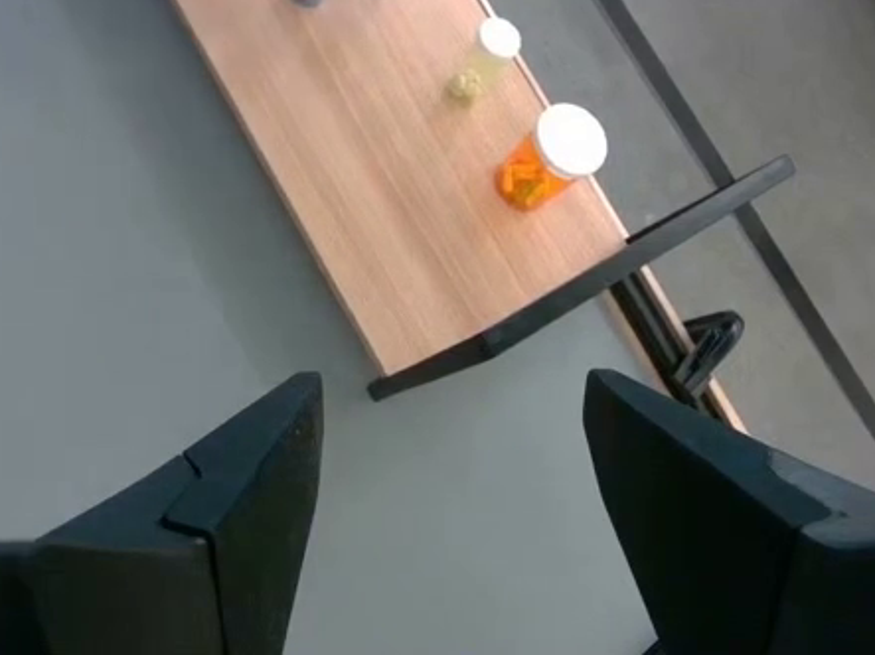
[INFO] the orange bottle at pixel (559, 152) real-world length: 0.07 m
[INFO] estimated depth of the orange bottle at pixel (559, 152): 0.37 m
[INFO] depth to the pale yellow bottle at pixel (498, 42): 0.38 m
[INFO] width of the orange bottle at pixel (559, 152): 0.04 m
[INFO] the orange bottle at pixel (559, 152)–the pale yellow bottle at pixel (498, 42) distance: 0.08 m
